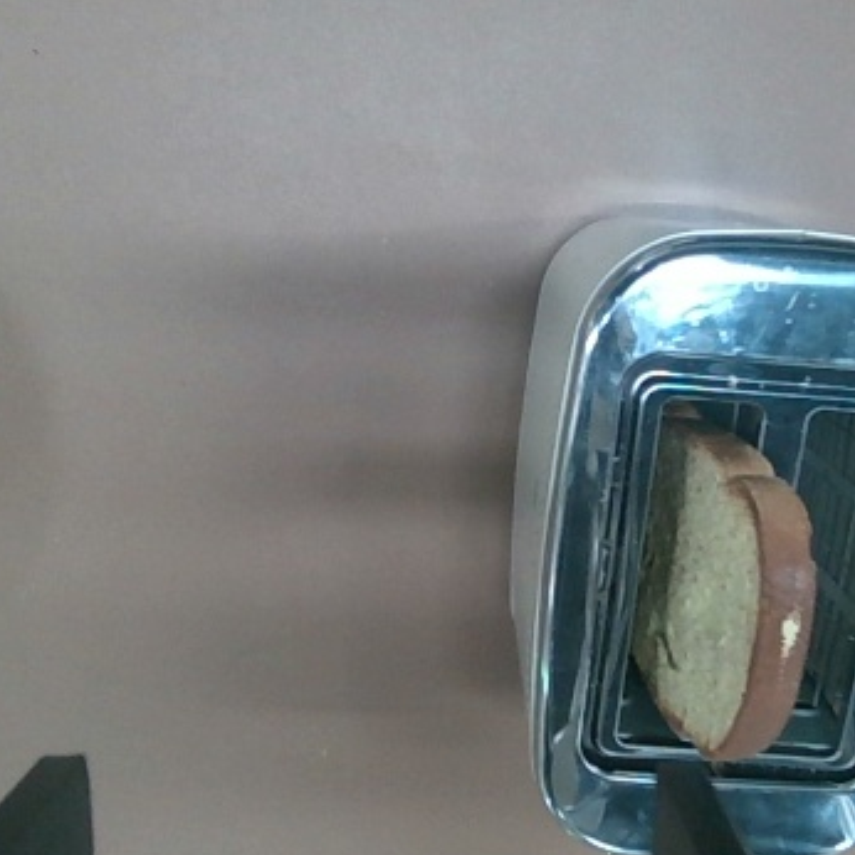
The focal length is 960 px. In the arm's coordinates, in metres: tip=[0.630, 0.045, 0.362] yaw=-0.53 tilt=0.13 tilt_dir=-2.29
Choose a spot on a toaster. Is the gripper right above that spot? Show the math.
Toaster: pixel (843, 352)
Spot straight below the gripper: (434, 386)
Offset right in the picture ≈ 0.146 m
Offset up in the picture ≈ 0.045 m
Picture right, in the arm's axes = (cos(yaw), sin(yaw)) = (cos(-0.53), sin(-0.53)) = (0.863, -0.506)
Picture up, in the arm's axes = (-sin(yaw), cos(yaw)) = (0.506, 0.863)
Move = offset right × picture right + offset up × picture up = 0.146 × (0.863, -0.506) + 0.045 × (0.506, 0.863) = (0.149, -0.035) m
Target = tip + move = (0.630, 0.045) + (0.149, -0.035) = (0.779, 0.010) m
Length of the move = √(0.149² + (-0.035)²) = 0.153 m
Lined up (within 0.02 m)? 0.153 ≥ 0.02, so no
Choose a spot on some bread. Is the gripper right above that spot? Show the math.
Bread: pixel (722, 623)
Spot straight below the gripper: (434, 386)
Offset right in the picture ≈ 0.101 m
Offset up in the picture ≈ -0.042 m
Picture right, in the arm's axes = (cos(yaw), sin(yaw)) = (cos(-0.53), sin(-0.53)) = (0.863, -0.506)
Picture up, in the arm's axes = (-sin(yaw), cos(yaw)) = (0.506, 0.863)
Move = offset right × picture right + offset up × picture up = 0.101 × (0.863, -0.506) + (-0.042) × (0.506, 0.863) = (0.066, -0.087) m
Target = tip + move = (0.630, 0.045) + (0.066, -0.087) = (0.696, -0.042) m
Length of the move = √(0.066² + (-0.087)²) = 0.109 m
Lined up (within 0.02 m)? 0.109 ≥ 0.02, so no
